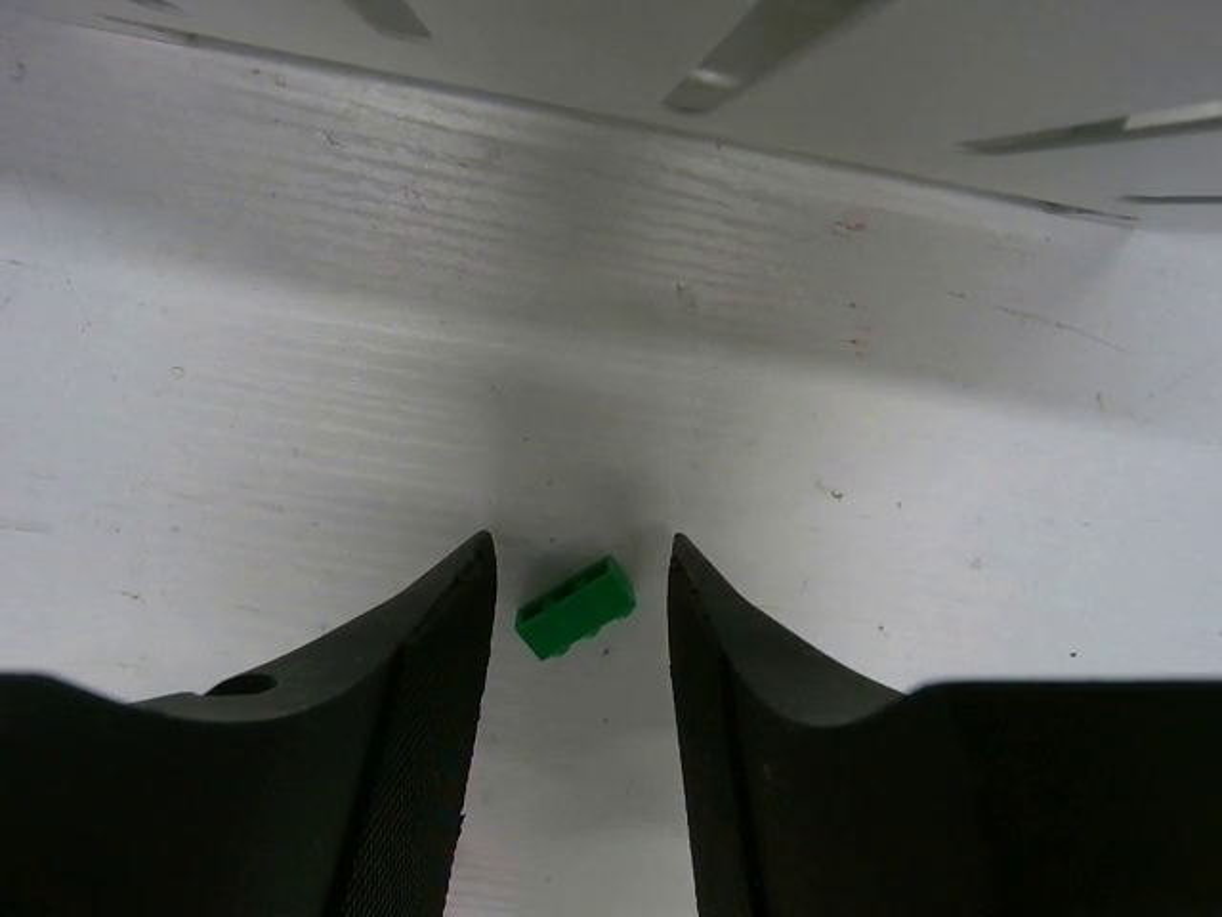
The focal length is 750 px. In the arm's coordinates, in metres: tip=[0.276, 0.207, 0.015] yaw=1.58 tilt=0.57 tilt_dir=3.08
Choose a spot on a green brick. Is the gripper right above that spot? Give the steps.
Green brick: at (575, 610)
Going straight down, the gripper lands at: (579, 543)
Gap right in the image ≈ -0.001 m
Gap up in the image ≈ -0.013 m
Image right, in the arm's axes = (cos(yaw), sin(yaw)) = (cos(1.58), sin(1.58)) = (-0.009, 1.000)
Image up, in the arm's axes = (-sin(yaw), cos(yaw)) = (-1.000, -0.009)
Move = gap right * image right + gap up * image up = -0.001 * (-0.009, 1.000) + (-0.013) * (-1.000, -0.009) = (0.013, -0.001) m
New position = tip + move = (0.276, 0.207) + (0.013, -0.001) = (0.289, 0.206) m
Length of the move = sqrt(0.013^2 + (-0.001)^2) = 0.013 m
Lined up (within 0.02 m)? 0.013 < 0.02, so yes
